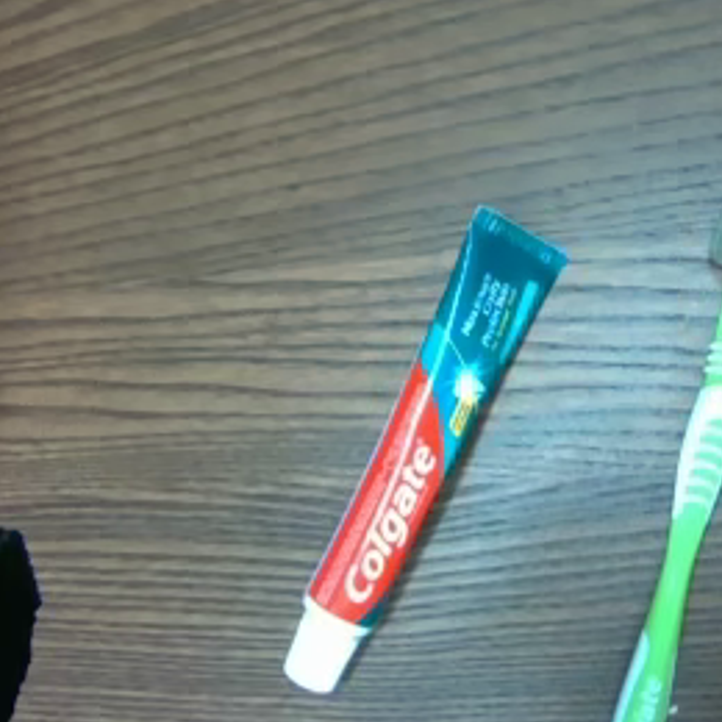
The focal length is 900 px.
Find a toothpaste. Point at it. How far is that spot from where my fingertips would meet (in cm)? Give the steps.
Where the fingertips would meet: pixel (445, 585), depth ≈ 9.5 cm
Toothpaste: pixel (506, 267), depth ≈ 27.0 cm
Ahead = object depth − fingertip depth = 27.0 − 9.5 = 17.5 cm
Right of the fingertips ≈ 1.8 cm
Down from the fingertips ≈ -3.1 cm
Total distance = √(ahead² + right² + down²) = √(17.5² + 1.8² + (-3.1)²) = 17.9 cm
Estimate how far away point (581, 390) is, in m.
0.270
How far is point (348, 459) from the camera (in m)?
0.281
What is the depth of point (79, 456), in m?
0.303
